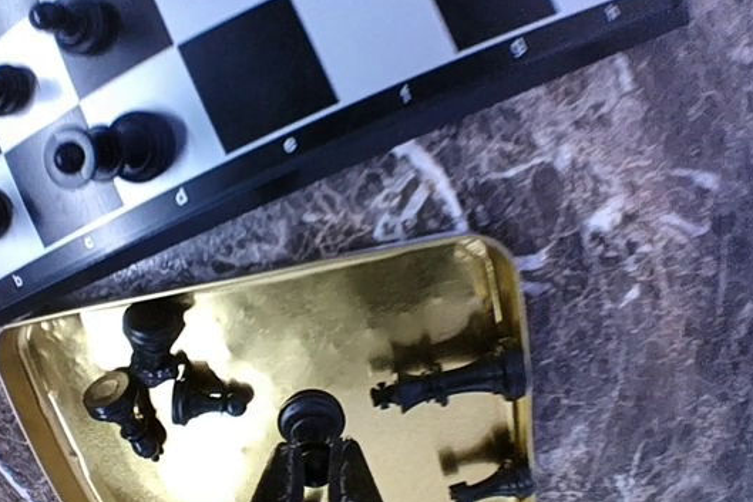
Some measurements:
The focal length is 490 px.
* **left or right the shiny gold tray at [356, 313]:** Right.
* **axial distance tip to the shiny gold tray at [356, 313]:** 2 in.
